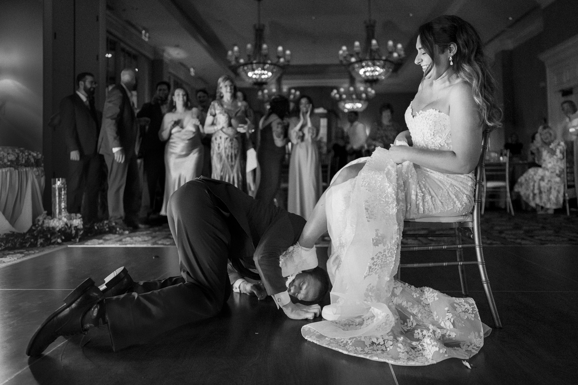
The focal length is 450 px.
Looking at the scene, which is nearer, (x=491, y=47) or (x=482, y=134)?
(x=482, y=134)

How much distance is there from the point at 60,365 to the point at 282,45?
1019cm

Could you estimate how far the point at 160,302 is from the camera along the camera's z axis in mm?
1407

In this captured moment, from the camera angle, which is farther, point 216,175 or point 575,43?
point 575,43

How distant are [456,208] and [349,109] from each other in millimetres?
9976

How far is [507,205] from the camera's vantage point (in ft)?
24.2

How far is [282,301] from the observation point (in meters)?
1.61

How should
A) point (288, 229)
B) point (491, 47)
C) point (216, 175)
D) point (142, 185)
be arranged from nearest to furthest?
1. point (288, 229)
2. point (216, 175)
3. point (142, 185)
4. point (491, 47)

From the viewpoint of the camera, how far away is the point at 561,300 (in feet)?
6.35

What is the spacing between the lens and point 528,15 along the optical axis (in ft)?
27.3

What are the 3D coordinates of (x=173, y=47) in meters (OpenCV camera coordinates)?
(-2.41, -3.02, 9.36)

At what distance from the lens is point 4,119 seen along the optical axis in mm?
4566

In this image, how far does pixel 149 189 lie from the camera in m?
5.57

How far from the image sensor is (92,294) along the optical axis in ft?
4.19

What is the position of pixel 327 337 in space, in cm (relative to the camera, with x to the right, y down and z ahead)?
(12, 46, 143)

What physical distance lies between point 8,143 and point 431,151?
453cm

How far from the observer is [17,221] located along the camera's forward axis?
4039 millimetres

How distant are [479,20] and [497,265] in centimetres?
716

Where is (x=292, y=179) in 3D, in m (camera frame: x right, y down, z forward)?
(0.03, -0.14, 4.91)

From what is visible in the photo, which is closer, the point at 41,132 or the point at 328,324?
the point at 328,324

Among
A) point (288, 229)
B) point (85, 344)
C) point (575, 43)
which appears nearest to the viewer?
point (85, 344)

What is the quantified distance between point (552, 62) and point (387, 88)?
247 inches

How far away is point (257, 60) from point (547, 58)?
5.14 m
